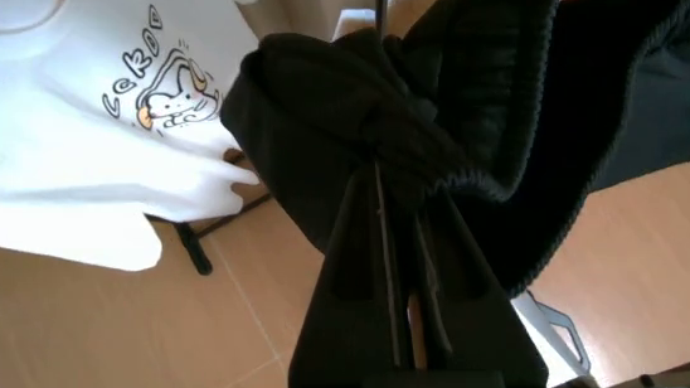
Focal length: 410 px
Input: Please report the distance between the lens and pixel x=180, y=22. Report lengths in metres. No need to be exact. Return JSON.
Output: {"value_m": 0.61}
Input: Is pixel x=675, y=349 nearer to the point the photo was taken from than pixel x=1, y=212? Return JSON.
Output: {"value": false}
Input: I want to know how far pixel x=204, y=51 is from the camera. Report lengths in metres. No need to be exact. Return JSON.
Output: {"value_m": 0.69}
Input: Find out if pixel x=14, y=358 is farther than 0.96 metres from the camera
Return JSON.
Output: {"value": true}
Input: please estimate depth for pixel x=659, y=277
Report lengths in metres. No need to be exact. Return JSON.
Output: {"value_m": 1.21}
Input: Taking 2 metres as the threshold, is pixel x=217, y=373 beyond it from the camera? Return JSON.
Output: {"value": false}
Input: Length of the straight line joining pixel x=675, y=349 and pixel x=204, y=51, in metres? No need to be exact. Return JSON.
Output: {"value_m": 1.51}
